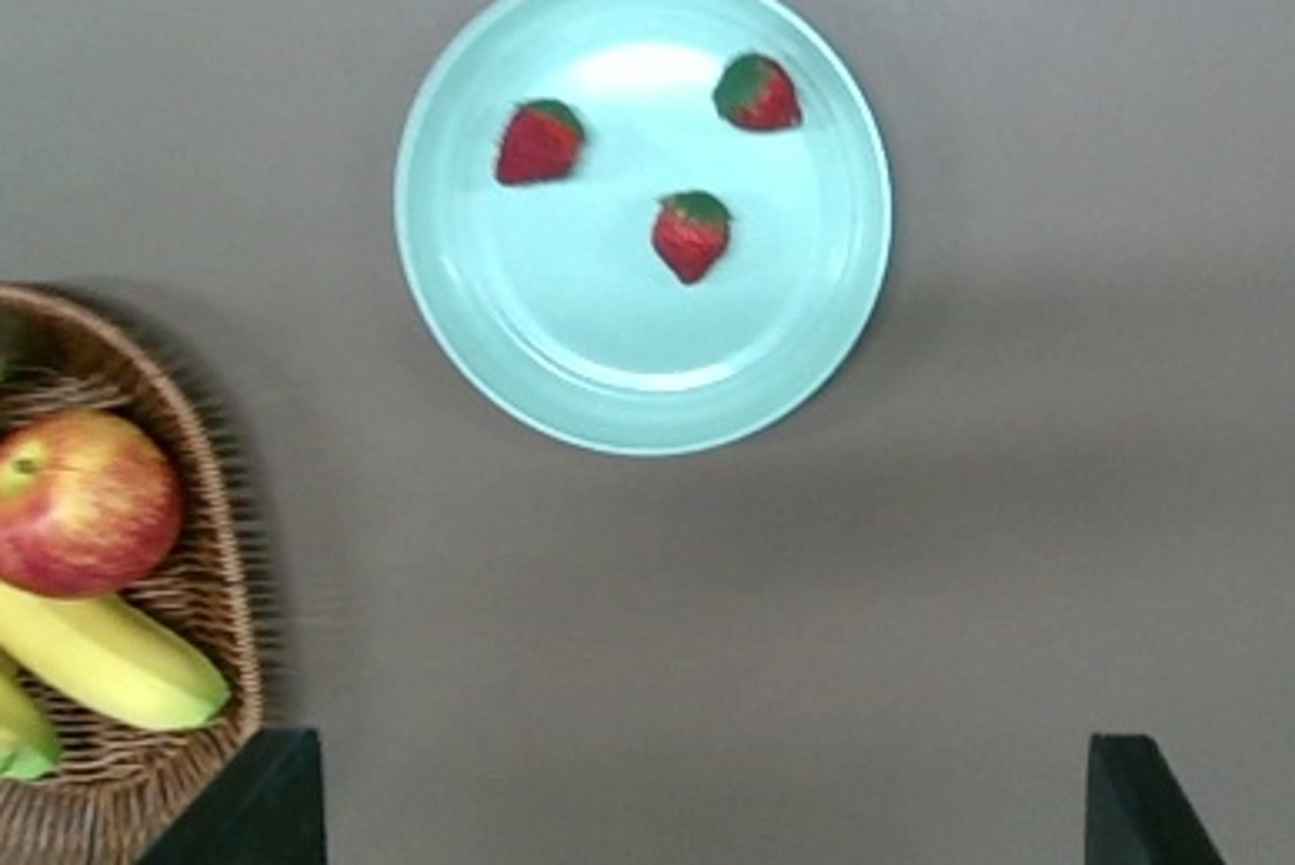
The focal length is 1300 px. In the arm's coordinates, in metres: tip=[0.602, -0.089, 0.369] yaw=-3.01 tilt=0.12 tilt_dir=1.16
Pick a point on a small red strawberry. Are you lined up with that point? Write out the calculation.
Small red strawberry: pixel (689, 238)
Going straight down, the gripper lands at: (820, 255)
Gap right in the picture ≈ -0.051 m
Gap up in the picture ≈ 0.010 m
Picture right, in the arm's axes = (cos(yaw), sin(yaw)) = (cos(-3.01), sin(-3.01)) = (-0.991, -0.131)
Picture up, in the arm's axes = (-sin(yaw), cos(yaw)) = (0.131, -0.991)
Move = gap right * picture right + gap up * picture up = -0.051 * (-0.991, -0.131) + 0.010 * (0.131, -0.991) = (0.052, -0.003) m
Goal = tip + move = (0.602, -0.089) + (0.052, -0.003) = (0.654, -0.092) m
Distance to move = sqrt(0.052^2 + (-0.003)^2) = 0.052 m
Lined up (within 0.02 m)? 0.052 >= 0.02, so no
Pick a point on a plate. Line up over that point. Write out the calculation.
Plate: pixel (539, 282)
Going straight down, the gripper lands at: (820, 255)
Gap right in the picture ≈ -0.117 m
Gap up in the picture ≈ -0.011 m
Picture right, in the arm's axes = (cos(yaw), sin(yaw)) = (cos(-3.01), sin(-3.01)) = (-0.991, -0.131)
Picture up, in the arm's axes = (-sin(yaw), cos(yaw)) = (0.131, -0.991)
Move = gap right * picture right + gap up * picture up = -0.117 * (-0.991, -0.131) + (-0.011) * (0.131, -0.991) = (0.115, 0.026) m
Goal = tip + move = (0.602, -0.089) + (0.115, 0.026) = (0.717, -0.063) m
Distance to move = sqrt(0.115^2 + 0.026^2) = 0.118 m
Lined up before the move (within 0.02 m)? 0.118 >= 0.02, so no
